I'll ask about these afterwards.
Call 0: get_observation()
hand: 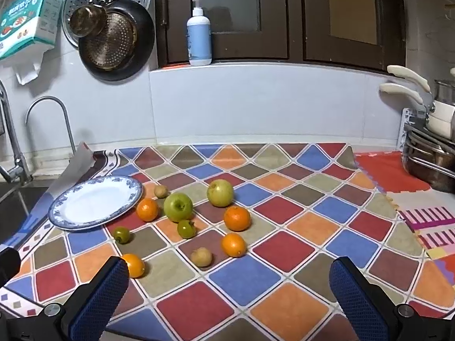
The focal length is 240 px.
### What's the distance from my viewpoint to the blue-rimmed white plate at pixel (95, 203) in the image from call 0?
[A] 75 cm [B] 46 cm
[B]

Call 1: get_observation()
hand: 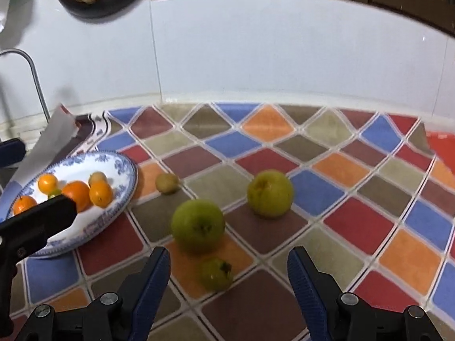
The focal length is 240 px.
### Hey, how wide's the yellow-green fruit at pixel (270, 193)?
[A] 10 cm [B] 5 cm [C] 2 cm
[B]

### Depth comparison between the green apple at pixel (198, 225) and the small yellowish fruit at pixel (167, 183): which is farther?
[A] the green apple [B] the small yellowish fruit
[B]

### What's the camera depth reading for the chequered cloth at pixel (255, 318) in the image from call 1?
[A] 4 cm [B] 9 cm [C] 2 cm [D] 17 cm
[D]

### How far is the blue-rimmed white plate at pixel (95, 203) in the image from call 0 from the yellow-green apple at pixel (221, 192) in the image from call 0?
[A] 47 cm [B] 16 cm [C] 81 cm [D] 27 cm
[D]

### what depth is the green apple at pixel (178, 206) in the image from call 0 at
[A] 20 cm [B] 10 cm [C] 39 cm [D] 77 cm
[C]

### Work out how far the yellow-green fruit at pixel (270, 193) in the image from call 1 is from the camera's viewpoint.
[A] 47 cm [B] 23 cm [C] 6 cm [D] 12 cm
[B]

